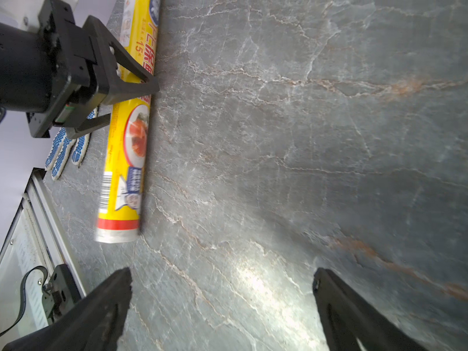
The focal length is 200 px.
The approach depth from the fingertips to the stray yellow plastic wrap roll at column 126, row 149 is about 13.1 centimetres.
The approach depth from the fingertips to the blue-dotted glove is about 25.9 centimetres.
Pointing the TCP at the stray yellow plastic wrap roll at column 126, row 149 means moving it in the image up.
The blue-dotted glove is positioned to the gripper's left.
